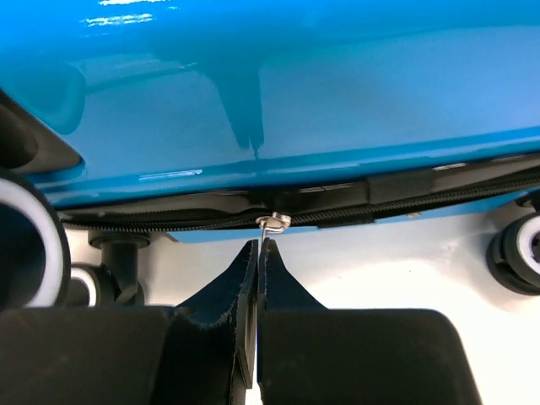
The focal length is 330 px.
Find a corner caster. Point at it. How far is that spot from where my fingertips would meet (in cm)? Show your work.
Where the fingertips would meet: pixel (259, 248), depth ≈ 14.9 cm
Corner caster: pixel (515, 249), depth ≈ 23.2 cm
Ahead = object depth - fingertip depth = 23.2 - 14.9 = 8.3 cm
Right of the fingertips ≈ 17.7 cm
Down from the fingertips ≈ 1.2 cm
Total distance = √(ahead² + right² + down²) = √(8.3² + 17.7² + 1.2²) = 19.6 cm
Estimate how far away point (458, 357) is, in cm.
3.1
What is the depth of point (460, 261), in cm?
26.3
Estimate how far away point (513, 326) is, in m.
0.25
